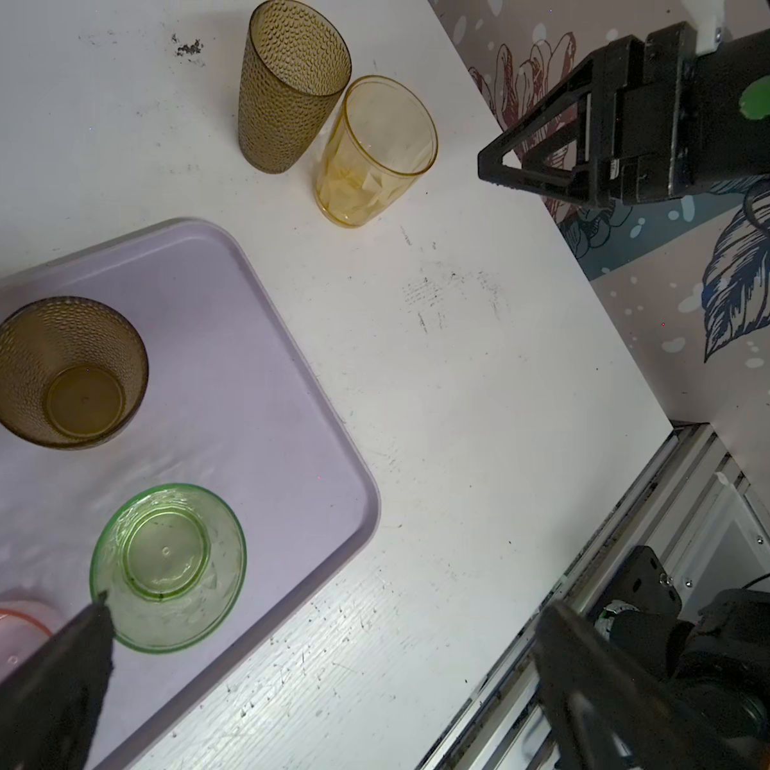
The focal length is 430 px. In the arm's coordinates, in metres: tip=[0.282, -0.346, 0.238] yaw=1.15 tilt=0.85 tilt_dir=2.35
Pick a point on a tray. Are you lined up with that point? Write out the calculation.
Tray: pixel (233, 426)
Where the gripper would land if lowered straight down: (191, 558)
Offset right in the picture ≈ 0.024 m
Offset up in the picture ≈ 0.084 m
Picture right, in the arm's axes = (cos(yaw), sin(yaw)) = (cos(1.15), sin(1.15)) = (0.408, 0.913)
Picture up, in the arm's axes = (-sin(yaw), cos(yaw)) = (-0.913, 0.408)
Move = offset right · picture right + offset up · picture up = 0.024 · (0.408, 0.913) + 0.084 · (-0.913, 0.408) = (-0.067, 0.056) m
Target = tip + move = (0.282, -0.346) + (-0.067, 0.056) = (0.215, -0.290) m
Length of the move = √((-0.067)² + 0.056²) = 0.087 m
Lined up (within 0.02 m)? 0.087 ≥ 0.02, so no
